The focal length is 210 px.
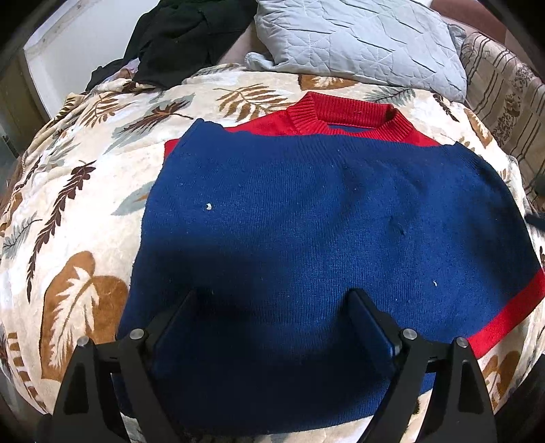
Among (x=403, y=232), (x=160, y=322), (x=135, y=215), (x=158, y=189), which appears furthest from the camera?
(x=135, y=215)

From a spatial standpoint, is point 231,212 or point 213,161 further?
point 213,161

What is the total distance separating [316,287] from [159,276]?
88 millimetres

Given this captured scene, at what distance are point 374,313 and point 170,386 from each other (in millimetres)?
115

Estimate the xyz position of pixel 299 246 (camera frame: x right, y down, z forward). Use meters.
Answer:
(0.016, 0.007, 0.115)

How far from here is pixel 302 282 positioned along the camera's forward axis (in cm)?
10.5

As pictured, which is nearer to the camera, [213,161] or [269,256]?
[269,256]

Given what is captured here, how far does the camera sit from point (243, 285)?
0.347 feet

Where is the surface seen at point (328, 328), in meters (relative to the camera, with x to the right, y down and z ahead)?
(0.030, 0.049, 0.097)

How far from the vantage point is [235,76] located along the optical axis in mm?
304

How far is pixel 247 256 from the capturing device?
11.3 centimetres

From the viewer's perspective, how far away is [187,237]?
11.8 centimetres

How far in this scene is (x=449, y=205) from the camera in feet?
0.390

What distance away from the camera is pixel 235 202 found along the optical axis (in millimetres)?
133

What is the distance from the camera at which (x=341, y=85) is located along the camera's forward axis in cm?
29.4

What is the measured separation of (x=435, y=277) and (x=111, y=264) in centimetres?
23.4

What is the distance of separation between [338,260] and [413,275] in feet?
0.161
